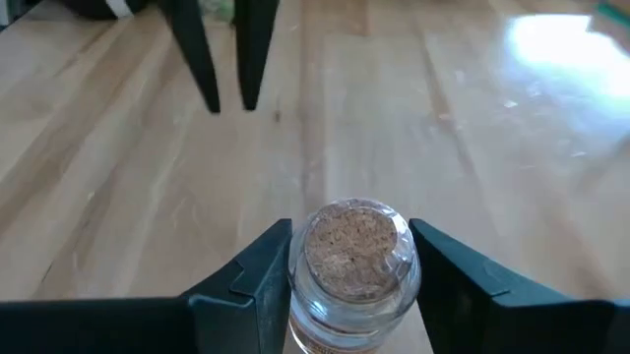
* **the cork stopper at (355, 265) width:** 0.025 m
